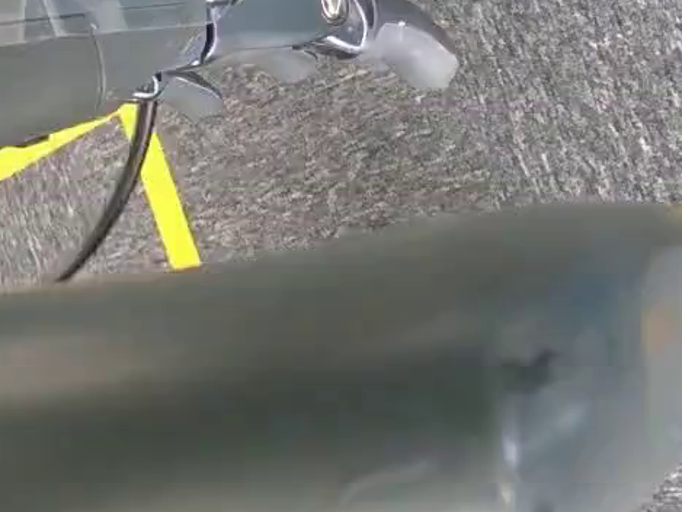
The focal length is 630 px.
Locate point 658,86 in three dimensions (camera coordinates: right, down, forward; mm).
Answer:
(264, -142, 535)

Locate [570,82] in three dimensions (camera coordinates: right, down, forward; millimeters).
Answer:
(200, -153, 555)

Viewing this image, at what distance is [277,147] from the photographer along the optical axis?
651 mm

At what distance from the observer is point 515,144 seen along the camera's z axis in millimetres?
576

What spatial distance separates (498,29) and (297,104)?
20.6cm

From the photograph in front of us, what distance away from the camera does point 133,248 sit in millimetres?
724

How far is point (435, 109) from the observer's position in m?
0.59

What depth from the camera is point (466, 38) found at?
0.58 m

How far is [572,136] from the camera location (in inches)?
22.08

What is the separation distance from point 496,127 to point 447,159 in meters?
0.05

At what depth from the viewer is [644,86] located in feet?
1.76

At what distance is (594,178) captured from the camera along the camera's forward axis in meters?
0.56

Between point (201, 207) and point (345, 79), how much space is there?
0.21 meters

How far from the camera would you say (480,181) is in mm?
590

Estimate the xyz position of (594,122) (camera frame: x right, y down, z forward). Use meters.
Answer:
(0.218, -0.116, 0.554)

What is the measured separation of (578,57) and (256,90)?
0.31 metres
